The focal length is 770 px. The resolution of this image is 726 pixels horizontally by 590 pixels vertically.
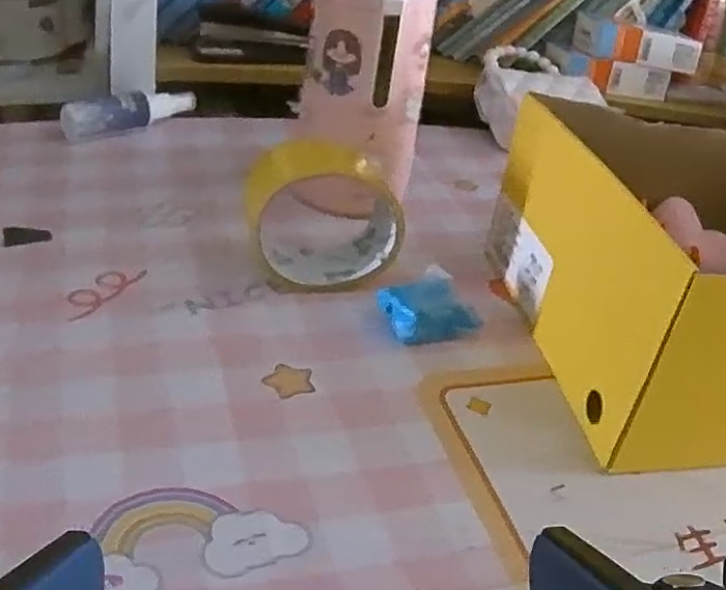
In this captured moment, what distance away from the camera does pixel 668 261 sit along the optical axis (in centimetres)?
32.3

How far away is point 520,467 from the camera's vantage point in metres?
0.362

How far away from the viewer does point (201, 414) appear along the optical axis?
361 millimetres

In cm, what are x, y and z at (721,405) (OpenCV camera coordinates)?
(17.8, 5.2, 35.2)

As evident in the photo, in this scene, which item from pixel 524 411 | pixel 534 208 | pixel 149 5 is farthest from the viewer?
pixel 149 5

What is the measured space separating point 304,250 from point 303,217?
38 mm

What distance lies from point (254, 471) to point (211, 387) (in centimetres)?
6.1

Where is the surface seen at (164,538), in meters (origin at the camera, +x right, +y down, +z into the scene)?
(-0.080, 0.098, 0.296)

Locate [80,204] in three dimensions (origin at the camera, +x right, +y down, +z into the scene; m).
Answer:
(-0.197, -0.065, 0.517)

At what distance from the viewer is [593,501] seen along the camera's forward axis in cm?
34.9

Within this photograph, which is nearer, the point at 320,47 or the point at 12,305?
the point at 12,305

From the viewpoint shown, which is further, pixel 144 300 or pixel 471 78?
pixel 471 78

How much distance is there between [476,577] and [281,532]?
0.274 feet

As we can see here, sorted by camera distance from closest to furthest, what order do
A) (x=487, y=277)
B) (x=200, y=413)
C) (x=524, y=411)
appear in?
(x=200, y=413) < (x=524, y=411) < (x=487, y=277)

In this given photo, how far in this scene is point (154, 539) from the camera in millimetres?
294

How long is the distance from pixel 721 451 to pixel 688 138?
23.9 cm

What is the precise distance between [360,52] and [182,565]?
340 mm

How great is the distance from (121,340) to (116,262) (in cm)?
7.9

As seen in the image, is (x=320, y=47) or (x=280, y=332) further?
(x=320, y=47)

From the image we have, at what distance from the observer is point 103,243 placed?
18.77 inches

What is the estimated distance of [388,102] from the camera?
0.506m

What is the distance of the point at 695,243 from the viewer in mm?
503

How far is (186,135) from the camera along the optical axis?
2.089ft
